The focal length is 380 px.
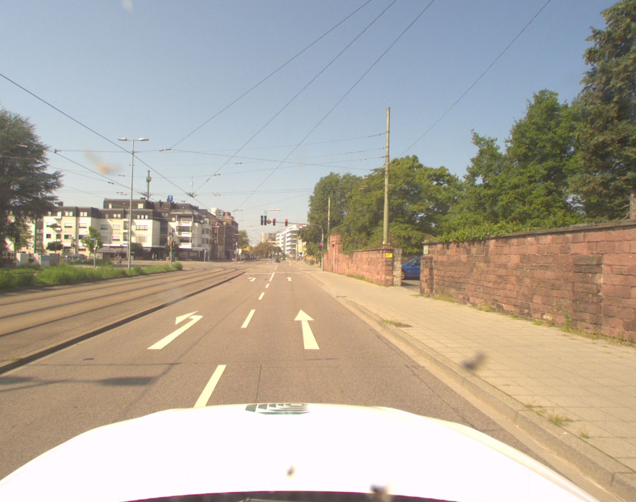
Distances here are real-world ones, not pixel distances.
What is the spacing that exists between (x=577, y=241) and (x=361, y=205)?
3623cm

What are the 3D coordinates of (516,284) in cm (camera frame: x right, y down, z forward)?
(456, 79, 966)

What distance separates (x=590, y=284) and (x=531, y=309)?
1.67 m

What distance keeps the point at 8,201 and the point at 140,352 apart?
48544 millimetres

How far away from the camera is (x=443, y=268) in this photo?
1370 cm

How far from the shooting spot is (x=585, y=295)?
746 centimetres

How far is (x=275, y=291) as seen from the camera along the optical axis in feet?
59.5

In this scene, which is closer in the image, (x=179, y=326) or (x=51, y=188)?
(x=179, y=326)

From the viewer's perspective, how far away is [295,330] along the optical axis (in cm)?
825

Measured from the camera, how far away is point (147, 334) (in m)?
7.57

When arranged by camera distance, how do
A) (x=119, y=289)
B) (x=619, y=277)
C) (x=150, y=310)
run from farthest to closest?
1. (x=119, y=289)
2. (x=150, y=310)
3. (x=619, y=277)

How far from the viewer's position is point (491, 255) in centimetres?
1077

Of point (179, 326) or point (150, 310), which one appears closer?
point (179, 326)

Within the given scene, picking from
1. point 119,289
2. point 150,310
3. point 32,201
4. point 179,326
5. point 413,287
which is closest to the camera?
point 179,326

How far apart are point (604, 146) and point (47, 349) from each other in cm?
1739

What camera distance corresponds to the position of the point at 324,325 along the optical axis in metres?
8.76

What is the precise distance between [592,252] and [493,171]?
31.4m

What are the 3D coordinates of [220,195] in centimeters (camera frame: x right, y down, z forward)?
(-659, -359, 2475)

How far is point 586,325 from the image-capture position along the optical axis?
24.2ft

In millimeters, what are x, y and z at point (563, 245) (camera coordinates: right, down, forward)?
(4701, -89, 8140)

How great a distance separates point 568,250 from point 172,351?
7682mm

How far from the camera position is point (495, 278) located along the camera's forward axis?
10555 mm
